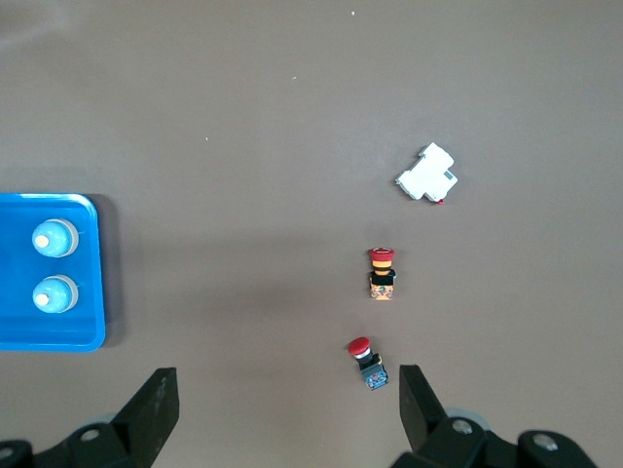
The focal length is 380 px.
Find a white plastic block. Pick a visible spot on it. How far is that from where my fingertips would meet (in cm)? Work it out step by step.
Where the fingertips would meet: pixel (288, 372), depth ~ 16.4 cm
White plastic block: pixel (429, 179), depth ~ 55.5 cm
Ahead = object depth - fingertip depth = 55.5 - 16.4 = 39.1 cm
Right of the fingertips ~ 18.2 cm
Down from the fingertips ~ -14.2 cm
Total distance = sqrt(ahead**2 + right**2 + down**2) = sqrt(39.1**2 + 18.2**2 + (-14.2)**2) = 45.4 cm
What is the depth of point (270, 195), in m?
0.605
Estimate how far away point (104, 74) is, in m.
0.596
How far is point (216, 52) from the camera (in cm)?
58.1
